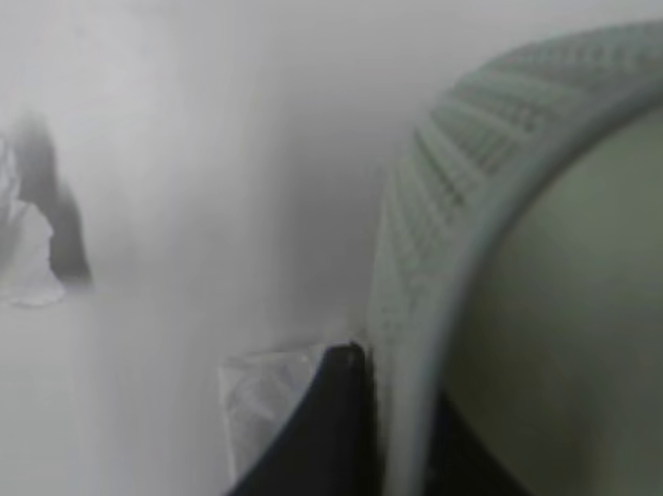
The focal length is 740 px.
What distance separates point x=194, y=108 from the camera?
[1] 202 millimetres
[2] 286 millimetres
1
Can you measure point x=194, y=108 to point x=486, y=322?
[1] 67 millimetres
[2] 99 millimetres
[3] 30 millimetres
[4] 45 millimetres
2
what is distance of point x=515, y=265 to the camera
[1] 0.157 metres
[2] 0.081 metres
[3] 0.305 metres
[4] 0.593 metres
1
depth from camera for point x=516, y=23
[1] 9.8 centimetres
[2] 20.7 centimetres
2
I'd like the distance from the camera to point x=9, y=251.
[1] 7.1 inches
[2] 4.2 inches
1
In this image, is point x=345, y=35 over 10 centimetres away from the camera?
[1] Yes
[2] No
1
